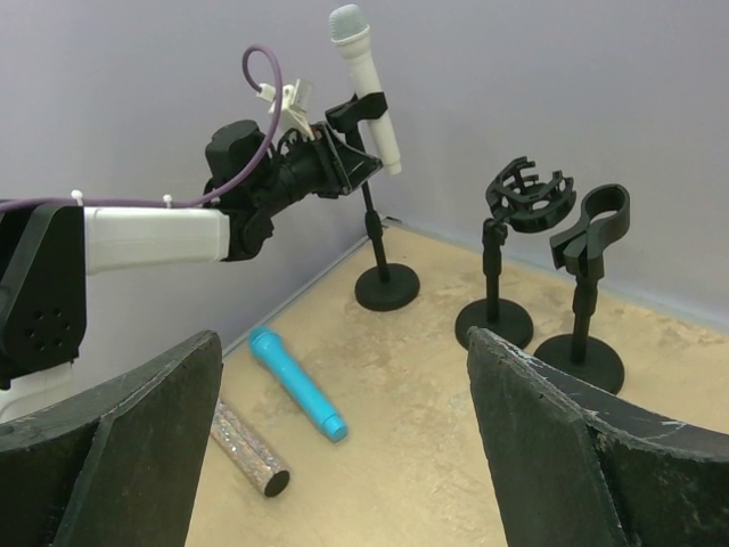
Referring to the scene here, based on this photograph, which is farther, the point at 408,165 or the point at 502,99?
the point at 408,165

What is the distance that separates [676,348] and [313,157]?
0.53 metres

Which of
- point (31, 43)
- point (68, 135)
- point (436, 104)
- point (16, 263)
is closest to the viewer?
point (16, 263)

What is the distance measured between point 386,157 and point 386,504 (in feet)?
1.54

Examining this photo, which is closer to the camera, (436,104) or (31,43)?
(31,43)

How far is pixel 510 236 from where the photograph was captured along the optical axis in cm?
83.8

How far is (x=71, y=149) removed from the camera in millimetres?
591

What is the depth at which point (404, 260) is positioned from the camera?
2.946 ft

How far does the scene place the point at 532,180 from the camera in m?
0.66

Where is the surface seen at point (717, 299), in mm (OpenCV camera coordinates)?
(465, 34, 664)

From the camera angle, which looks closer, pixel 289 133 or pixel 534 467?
pixel 534 467

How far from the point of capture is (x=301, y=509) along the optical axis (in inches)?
22.32

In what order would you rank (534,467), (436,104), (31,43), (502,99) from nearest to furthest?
1. (534,467)
2. (31,43)
3. (502,99)
4. (436,104)

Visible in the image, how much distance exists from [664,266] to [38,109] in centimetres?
81.9

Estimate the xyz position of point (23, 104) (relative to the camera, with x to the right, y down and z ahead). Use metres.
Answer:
(-0.387, -0.192, 0.543)

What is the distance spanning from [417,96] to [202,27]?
344 mm

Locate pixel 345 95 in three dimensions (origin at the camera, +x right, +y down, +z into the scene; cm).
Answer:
(-3.4, -32.0, 89.1)

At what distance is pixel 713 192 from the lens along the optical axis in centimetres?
59.6

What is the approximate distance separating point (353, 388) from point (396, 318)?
0.14 meters

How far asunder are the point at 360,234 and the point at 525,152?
0.40 m

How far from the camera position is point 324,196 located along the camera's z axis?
677 mm

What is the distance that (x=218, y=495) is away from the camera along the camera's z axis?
599 mm

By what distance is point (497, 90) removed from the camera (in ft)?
2.34
